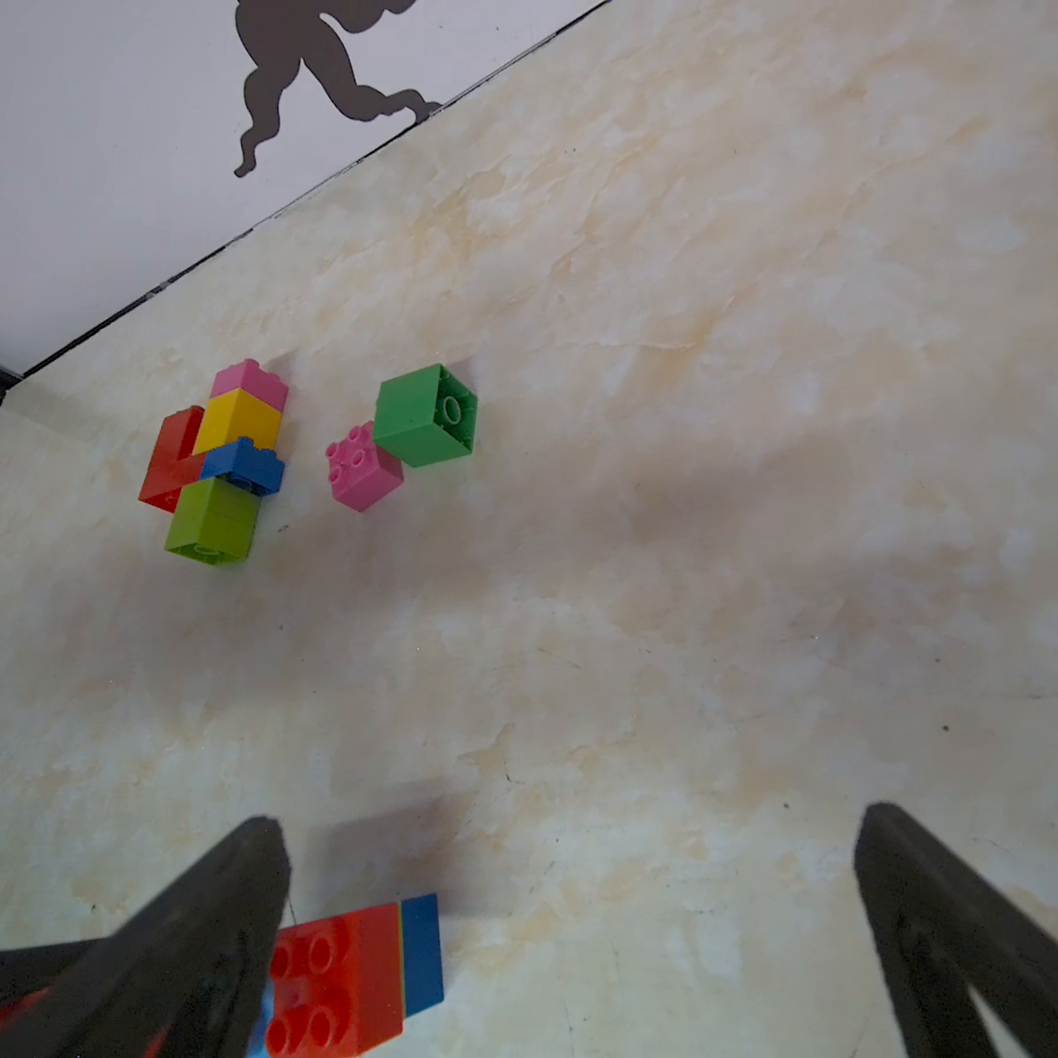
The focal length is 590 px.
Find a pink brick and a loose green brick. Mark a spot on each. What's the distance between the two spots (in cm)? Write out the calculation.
Pink brick: at (366, 465), depth ~ 30.3 cm
Loose green brick: at (424, 416), depth ~ 28.0 cm
Gap in the image plane ~ 4.0 cm
Depth gap = 30.3 - 28.0 = 2.3 cm
Distance = sqrt(gap in the image plane**2 + depth gap**2) = sqrt(4.0**2 + 2.3**2) = 4.6 cm
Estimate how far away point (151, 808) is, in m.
0.32
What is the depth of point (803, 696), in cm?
19.2
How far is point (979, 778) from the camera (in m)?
0.17
